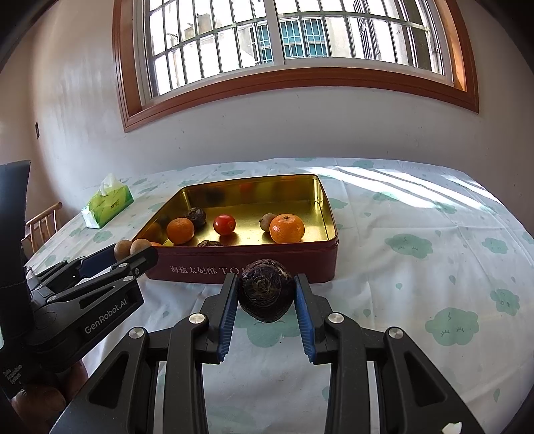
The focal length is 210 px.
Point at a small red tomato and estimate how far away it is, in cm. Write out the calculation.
Location: (223, 223)
Endpoints: (213, 225), (235, 225)
Span in the image = 235 - 213 = 22 px
Real span ~ 3.1 cm
Distance from the camera = focal length * real span / span in the image = 210 * 3.1 / 22 = 29.6 cm
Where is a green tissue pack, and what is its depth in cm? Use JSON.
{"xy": [113, 196], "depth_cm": 40.9}
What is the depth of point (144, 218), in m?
0.378
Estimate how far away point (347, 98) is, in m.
0.516
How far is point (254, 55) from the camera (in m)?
0.663
